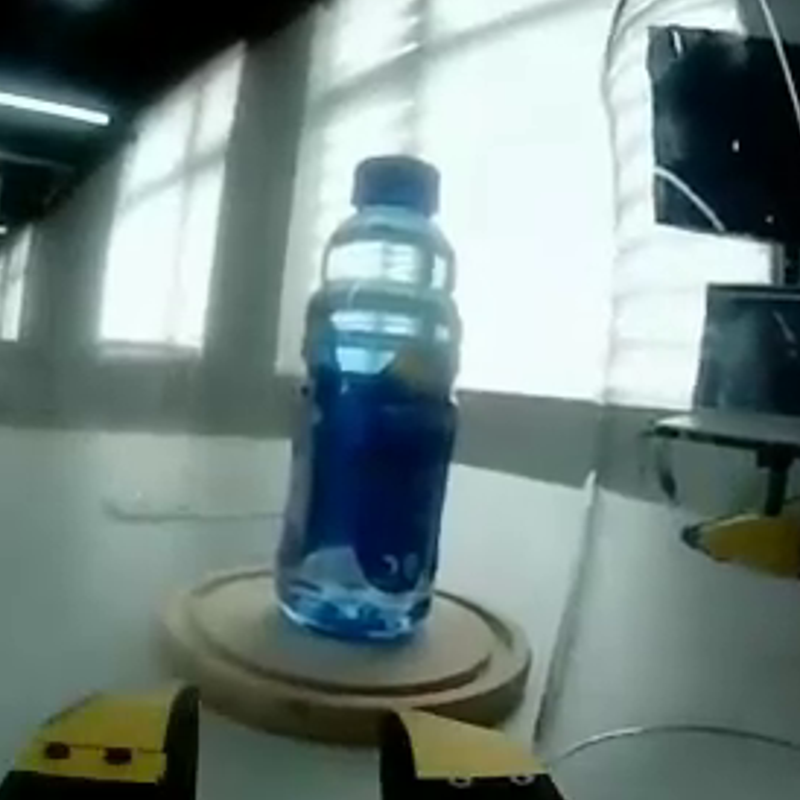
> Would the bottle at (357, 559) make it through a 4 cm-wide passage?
no
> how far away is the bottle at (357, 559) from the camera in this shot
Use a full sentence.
Along the camera's viewing axis, the bottle at (357, 559) is 0.256 m out.
